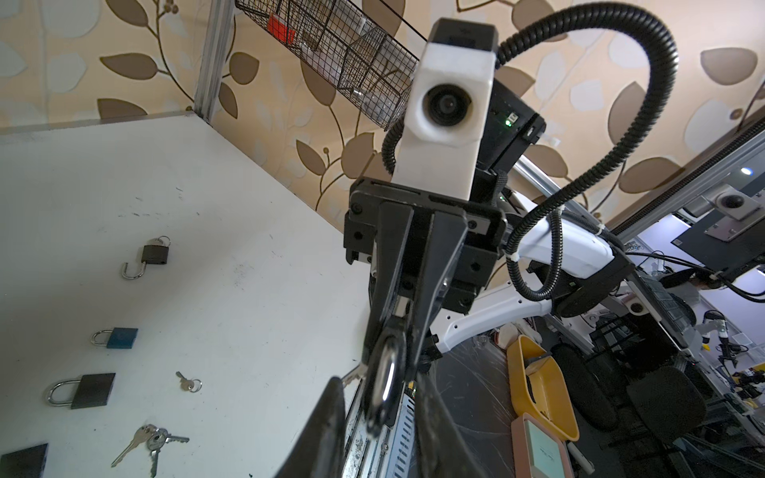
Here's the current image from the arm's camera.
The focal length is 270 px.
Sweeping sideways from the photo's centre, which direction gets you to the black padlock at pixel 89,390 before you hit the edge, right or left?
left
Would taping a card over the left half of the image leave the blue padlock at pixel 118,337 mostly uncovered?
no
